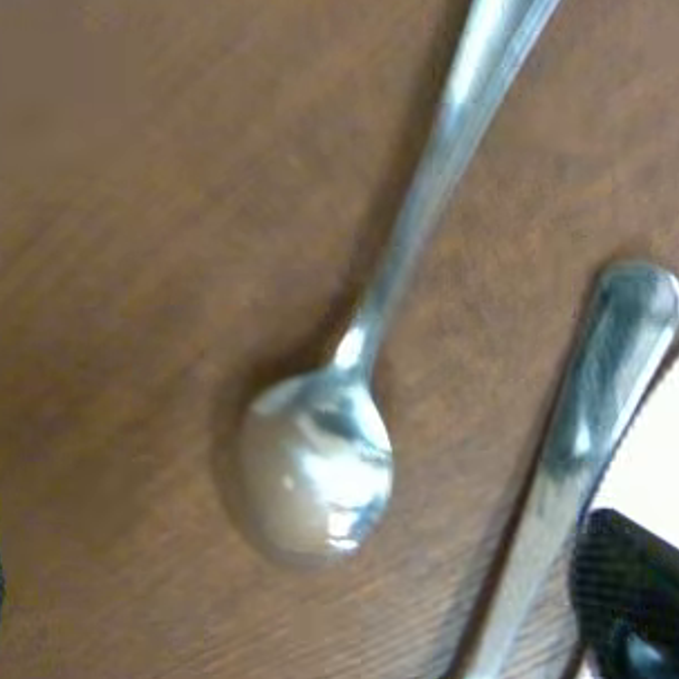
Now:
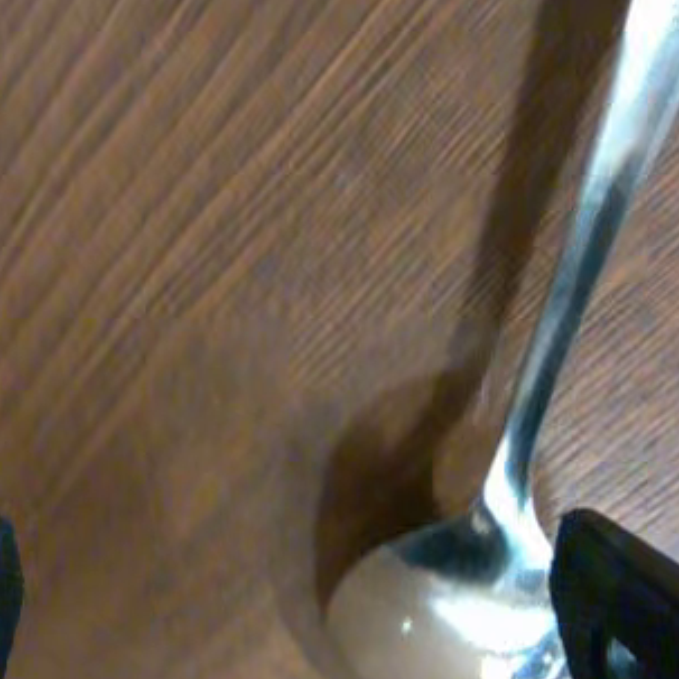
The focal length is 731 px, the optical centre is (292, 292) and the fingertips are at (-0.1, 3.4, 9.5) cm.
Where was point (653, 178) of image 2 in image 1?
[468, 184]
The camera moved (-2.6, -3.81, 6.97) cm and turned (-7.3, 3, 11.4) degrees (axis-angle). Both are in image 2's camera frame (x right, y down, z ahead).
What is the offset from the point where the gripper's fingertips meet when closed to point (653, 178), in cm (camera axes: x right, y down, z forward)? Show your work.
Match in image 1: (468, 184)
Lens distortion: small
Corrected for the turn = (468, 184) rotated by (7.3, -3, -11.4) degrees = (398, 59)
Shift in x = 398 − 653 = -255 px
Pixels from centre = 398 − 292 = 106 px
Depth = (focal length × move right − pixels from centre × move ahead) ÷ shift = (731 × (-2.6) − 106 × 6.97) ÷ (-255) = (-1900.6 − 738.82) ÷ (-255) = -2639.42 ÷ (-255) = 10.4 cm
Right of the camera = (x − centre x) × depth ÷ focal length = (653 − 292) × 10.4 ÷ 731 = 5.1 cm
Down from the camera = (y − centre y) × depth ÷ focal length = (178 − 292) × 10.4 ÷ 731 = -1.6 cm
From the fingertips = (right, down, depth) − fingertips = (5.1, -1.6, 10.4) − (-0.1, 3.4, 9.5) = (5.2, -5.0, 0.9) cm
Is that point where the fingertips would close? no
